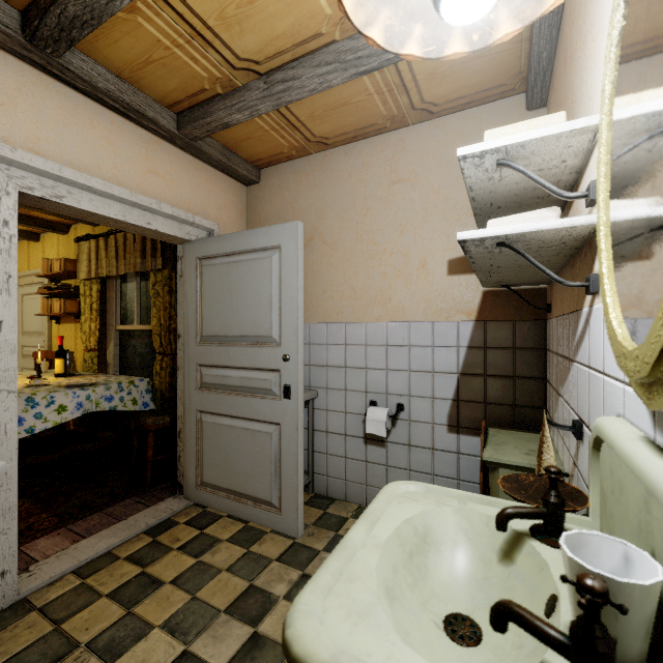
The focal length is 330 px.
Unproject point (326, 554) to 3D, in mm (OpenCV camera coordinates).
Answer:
(-29, 1393, 2068)

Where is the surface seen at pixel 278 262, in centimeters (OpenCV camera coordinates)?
(-37, -47, 228)

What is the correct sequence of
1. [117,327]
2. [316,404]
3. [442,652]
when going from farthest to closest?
[117,327] → [316,404] → [442,652]

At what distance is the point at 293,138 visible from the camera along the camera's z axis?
2.63 metres

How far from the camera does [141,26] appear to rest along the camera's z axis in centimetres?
167

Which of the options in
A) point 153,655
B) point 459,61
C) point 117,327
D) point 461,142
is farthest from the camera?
point 117,327

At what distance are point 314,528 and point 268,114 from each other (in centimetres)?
294

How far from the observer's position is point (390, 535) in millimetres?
746

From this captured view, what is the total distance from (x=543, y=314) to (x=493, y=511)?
1.64m

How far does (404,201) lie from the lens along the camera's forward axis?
2494mm

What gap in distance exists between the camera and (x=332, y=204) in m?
2.78

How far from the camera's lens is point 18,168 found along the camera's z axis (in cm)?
171

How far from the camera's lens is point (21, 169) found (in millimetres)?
1720

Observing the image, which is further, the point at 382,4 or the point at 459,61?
the point at 459,61

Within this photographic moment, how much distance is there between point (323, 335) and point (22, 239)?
5.40 metres

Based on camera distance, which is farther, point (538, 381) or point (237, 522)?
point (237, 522)

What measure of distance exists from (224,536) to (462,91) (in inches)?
131

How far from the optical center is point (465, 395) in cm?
229

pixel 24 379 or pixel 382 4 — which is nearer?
pixel 382 4

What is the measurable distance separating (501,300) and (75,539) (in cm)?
326

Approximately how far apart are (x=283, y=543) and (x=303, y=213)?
254 centimetres

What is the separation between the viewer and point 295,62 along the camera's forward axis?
1.88m

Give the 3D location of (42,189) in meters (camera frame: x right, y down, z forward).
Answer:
(-1.57, -0.77, 1.80)
